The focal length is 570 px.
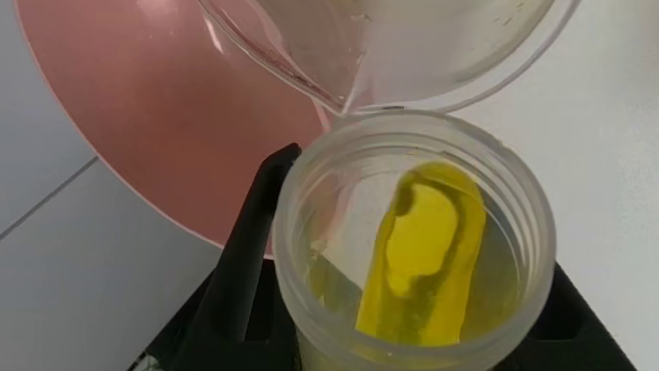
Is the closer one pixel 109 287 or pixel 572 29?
pixel 572 29

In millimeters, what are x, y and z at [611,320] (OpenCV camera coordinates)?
(135, 65, 272)

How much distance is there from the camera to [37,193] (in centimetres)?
37.6

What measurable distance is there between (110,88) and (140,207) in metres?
0.265

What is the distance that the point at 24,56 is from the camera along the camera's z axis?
31.4 cm

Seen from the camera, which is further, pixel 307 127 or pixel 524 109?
pixel 307 127

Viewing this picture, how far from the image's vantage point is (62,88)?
248 mm

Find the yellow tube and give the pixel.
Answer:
(417,270)

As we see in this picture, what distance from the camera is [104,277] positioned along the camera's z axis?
50.7 centimetres

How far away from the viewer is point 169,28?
10.28 inches

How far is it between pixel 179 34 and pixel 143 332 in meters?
0.474

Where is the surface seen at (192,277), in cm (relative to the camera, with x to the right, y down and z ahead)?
(-17.1, 11.4, 70.6)

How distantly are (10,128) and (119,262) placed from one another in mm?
215

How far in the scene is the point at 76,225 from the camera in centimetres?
43.1

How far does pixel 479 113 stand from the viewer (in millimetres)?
235

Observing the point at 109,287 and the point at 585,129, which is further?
the point at 109,287

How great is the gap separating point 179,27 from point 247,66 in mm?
35

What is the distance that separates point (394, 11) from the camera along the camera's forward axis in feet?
0.753
